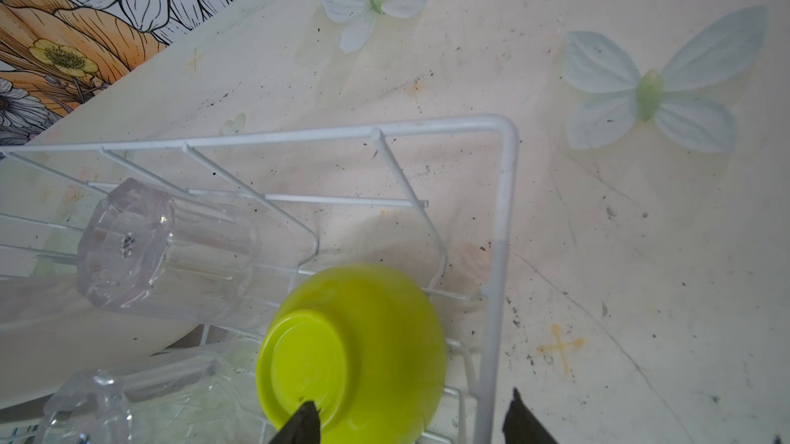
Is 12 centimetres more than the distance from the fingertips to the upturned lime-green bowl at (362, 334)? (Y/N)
Y
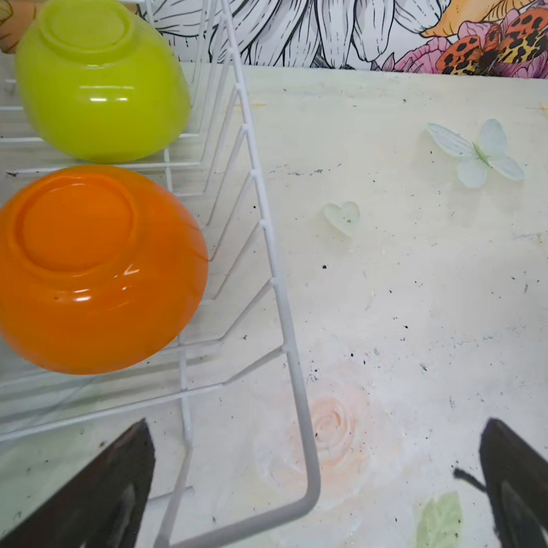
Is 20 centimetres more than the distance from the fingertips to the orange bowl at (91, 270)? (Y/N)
Y
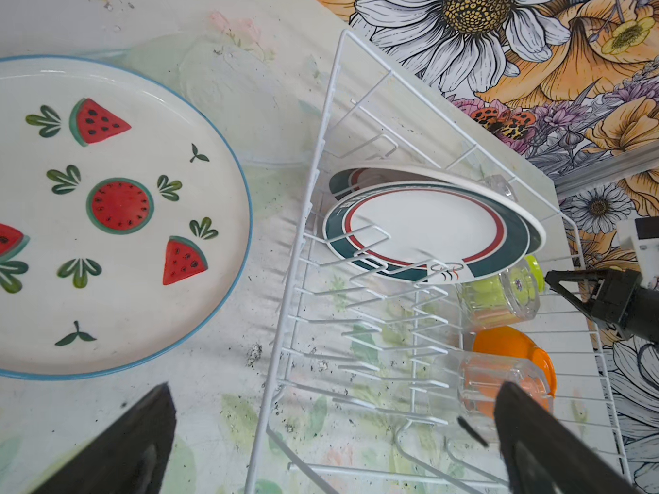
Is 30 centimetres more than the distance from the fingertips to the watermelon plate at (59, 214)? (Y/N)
Y
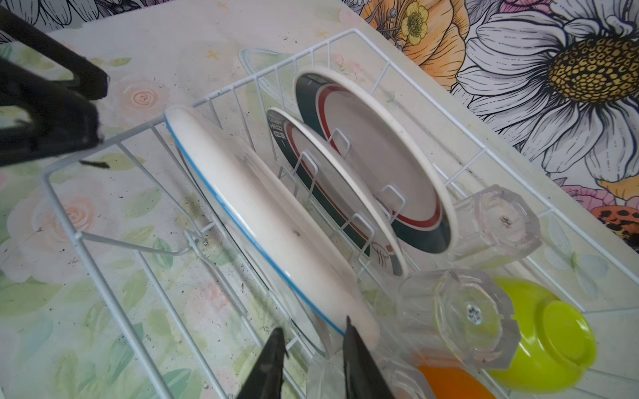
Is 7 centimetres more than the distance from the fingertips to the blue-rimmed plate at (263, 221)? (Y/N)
Y
